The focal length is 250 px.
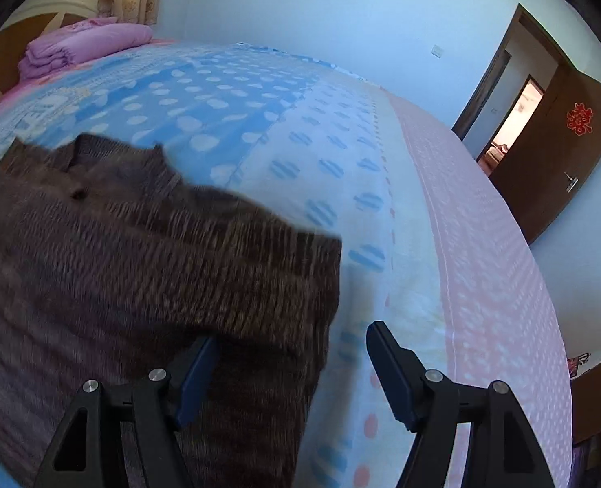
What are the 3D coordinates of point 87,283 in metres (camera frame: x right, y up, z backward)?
(-0.113, -0.019, -0.095)

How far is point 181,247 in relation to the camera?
12.6 cm

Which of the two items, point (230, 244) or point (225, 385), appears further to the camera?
point (230, 244)

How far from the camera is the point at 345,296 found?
161mm

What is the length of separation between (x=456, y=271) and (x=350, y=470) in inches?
8.37

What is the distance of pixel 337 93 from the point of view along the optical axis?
0.516 meters

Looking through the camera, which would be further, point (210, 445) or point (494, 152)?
point (494, 152)

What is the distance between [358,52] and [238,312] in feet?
6.597

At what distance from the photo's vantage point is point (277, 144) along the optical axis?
0.261m

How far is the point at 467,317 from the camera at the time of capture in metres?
0.187

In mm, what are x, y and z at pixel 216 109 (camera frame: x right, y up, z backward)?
(-112, 186, -292)

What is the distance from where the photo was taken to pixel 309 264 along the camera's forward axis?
148 millimetres

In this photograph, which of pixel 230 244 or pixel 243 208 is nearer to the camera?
pixel 230 244

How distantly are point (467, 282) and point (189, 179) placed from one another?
0.286 m

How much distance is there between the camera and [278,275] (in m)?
0.135

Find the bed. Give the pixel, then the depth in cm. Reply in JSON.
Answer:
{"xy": [373, 150], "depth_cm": 33.7}

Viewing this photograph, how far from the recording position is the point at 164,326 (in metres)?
0.102

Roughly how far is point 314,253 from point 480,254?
25.5cm
